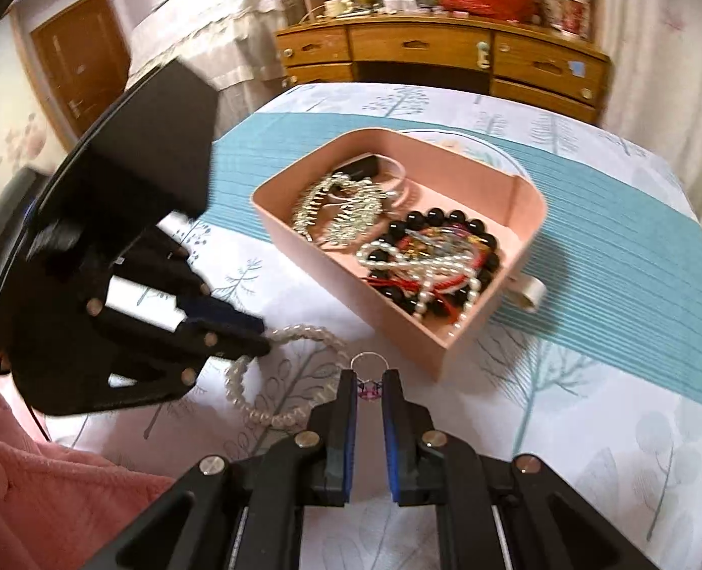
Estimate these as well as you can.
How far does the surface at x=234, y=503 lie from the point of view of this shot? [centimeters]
6.1 cm.
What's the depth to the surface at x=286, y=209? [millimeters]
239 mm.
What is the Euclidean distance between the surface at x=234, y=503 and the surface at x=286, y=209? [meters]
0.214 m.
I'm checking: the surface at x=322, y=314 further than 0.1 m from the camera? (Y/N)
Y.
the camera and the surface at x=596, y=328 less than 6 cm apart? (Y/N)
N.
